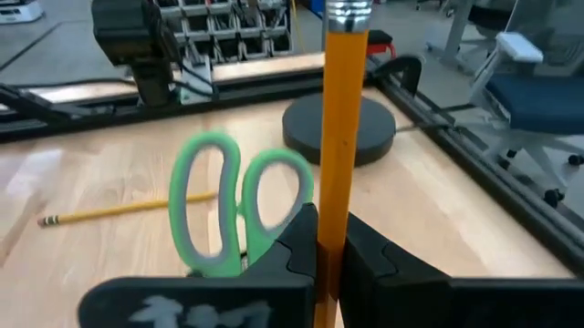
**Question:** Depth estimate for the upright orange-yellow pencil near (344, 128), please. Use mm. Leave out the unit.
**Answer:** 65

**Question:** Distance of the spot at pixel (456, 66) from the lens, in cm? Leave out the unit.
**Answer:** 256.0

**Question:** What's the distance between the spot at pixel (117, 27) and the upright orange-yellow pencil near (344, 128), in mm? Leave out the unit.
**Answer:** 409

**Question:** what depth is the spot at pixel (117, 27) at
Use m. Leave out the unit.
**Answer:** 0.362

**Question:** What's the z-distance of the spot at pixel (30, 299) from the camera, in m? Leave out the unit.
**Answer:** 0.250

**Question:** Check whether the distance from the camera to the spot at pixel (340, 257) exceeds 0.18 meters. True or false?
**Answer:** False.

